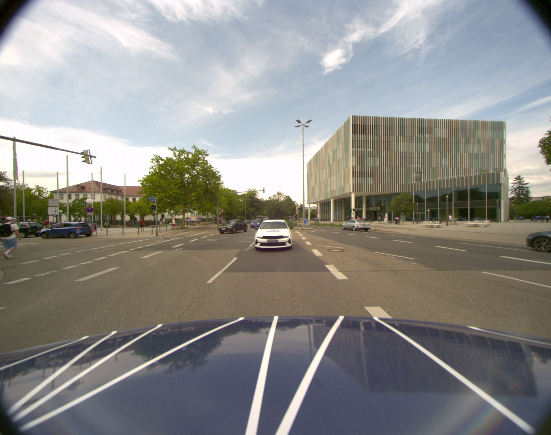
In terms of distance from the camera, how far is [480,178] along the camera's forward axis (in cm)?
4062

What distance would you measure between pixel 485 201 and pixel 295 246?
51.6m

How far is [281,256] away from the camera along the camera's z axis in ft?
27.6

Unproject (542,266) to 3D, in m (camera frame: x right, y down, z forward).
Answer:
(8.74, 1.53, 6.37)

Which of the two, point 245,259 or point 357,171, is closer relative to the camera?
point 245,259

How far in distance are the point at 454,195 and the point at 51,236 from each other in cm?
6658

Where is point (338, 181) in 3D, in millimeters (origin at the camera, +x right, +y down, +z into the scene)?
(18585, -11652, 58315)

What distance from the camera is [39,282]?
568 cm

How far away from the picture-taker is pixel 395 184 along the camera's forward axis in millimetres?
51226

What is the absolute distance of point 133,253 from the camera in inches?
383

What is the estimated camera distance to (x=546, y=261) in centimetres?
716

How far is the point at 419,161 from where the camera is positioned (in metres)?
51.6

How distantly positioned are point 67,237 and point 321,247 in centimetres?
2297

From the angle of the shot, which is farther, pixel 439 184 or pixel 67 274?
pixel 439 184

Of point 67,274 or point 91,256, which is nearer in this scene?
point 67,274

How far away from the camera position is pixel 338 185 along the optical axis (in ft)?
192

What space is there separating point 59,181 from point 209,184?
29.7 m

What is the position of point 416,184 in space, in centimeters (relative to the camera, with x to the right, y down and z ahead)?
(3569, -901, 4946)

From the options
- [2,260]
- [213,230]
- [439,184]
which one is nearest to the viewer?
[2,260]

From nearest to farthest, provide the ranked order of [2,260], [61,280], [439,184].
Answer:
[61,280], [2,260], [439,184]

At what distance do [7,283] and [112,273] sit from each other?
2.53 meters

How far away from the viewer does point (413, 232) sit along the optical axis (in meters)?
20.9

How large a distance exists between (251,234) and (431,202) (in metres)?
49.0
